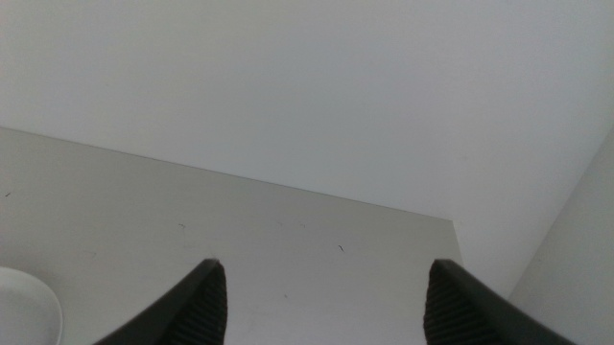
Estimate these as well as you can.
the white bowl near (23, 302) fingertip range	16.5 inches
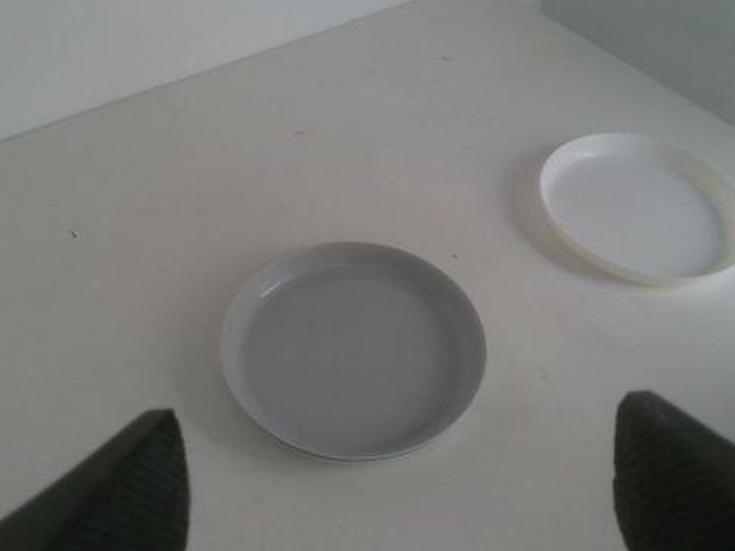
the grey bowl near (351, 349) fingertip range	15.1 inches
